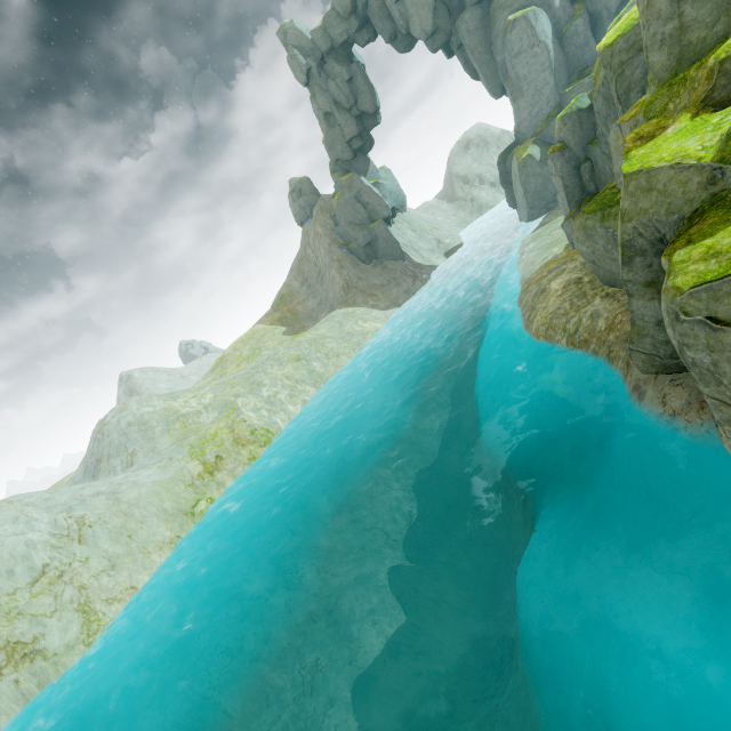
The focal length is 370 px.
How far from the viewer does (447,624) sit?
52.5 ft

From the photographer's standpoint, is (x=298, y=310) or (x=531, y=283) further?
(x=298, y=310)

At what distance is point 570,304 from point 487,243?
4751 centimetres

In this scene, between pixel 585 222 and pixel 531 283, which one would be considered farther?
pixel 531 283

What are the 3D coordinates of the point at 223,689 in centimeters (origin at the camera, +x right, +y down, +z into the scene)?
(-553, 1259, 1421)

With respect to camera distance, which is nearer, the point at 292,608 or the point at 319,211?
the point at 292,608

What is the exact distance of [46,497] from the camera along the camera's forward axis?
20.1 metres

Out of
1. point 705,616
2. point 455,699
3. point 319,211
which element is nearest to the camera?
point 705,616

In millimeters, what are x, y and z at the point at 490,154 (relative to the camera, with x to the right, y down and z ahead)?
(22306, -37585, 65188)

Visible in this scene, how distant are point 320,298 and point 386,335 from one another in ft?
49.1

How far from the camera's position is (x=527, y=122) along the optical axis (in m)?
31.6

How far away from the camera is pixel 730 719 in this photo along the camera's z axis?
16.5ft

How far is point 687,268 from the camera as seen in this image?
475 cm

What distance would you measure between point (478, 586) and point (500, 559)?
5.90 feet

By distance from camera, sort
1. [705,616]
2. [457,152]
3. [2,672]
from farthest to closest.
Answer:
[457,152] > [2,672] > [705,616]

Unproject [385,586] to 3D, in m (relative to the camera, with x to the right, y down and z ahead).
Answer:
(0.90, 9.92, 16.41)

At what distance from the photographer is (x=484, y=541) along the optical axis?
1828cm

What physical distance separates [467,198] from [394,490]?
190ft

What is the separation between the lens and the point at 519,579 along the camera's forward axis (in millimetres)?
10180

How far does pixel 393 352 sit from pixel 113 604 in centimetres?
2337

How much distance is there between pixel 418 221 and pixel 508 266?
85.9 feet

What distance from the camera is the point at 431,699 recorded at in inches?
507

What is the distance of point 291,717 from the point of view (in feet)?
44.9
